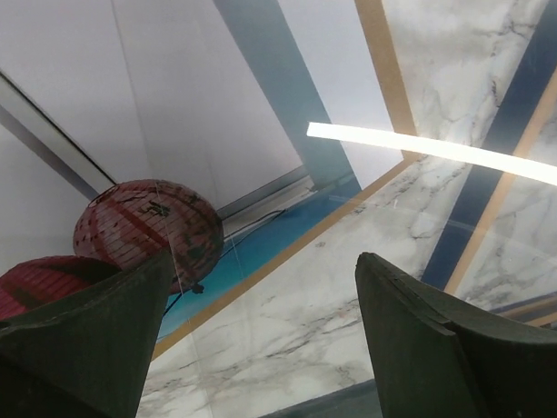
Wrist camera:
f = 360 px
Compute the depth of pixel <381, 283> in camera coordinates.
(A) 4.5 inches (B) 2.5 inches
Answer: A
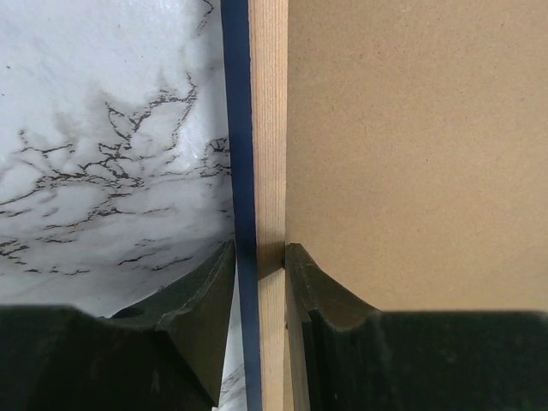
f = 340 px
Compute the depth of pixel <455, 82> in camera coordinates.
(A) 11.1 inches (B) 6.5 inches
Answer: B
